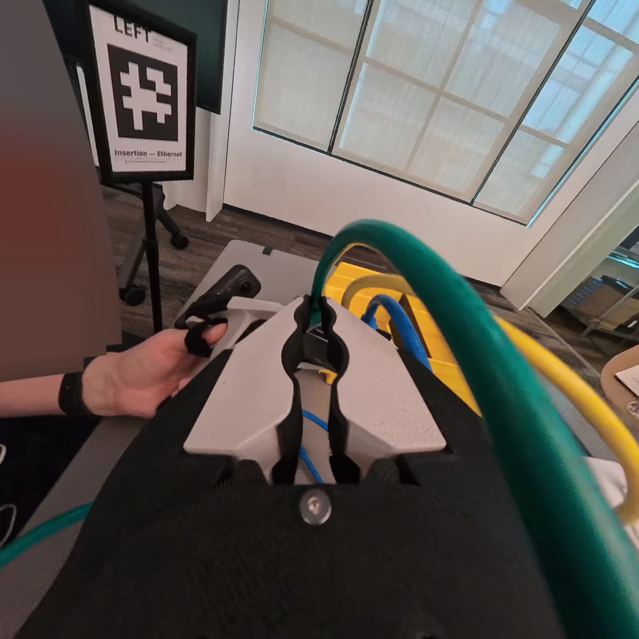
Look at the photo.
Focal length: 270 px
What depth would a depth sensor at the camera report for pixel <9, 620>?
17 centimeters
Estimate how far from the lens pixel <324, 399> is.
37 centimeters
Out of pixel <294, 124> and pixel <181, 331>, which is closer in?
pixel <181, 331>
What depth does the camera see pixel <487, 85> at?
223 centimeters
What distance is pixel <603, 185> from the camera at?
244 centimeters
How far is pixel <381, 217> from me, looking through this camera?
278 centimeters
